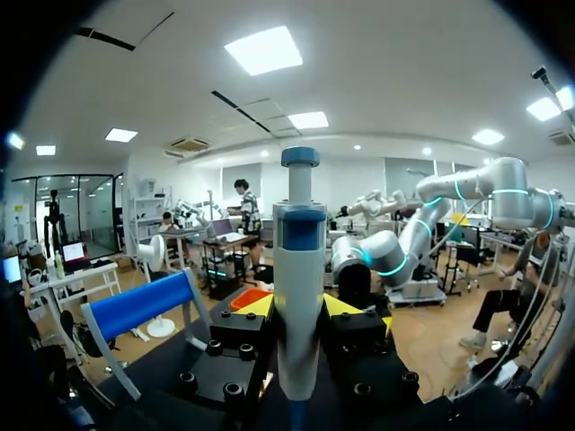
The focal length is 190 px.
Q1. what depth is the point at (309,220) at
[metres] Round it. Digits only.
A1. 0.08

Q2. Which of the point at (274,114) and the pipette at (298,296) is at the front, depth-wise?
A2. pipette at (298,296)

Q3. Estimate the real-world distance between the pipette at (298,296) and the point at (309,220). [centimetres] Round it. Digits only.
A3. 4

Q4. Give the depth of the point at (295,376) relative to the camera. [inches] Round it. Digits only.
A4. 3

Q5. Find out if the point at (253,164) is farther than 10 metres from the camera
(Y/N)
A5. N

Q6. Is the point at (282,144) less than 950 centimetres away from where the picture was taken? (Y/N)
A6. Y

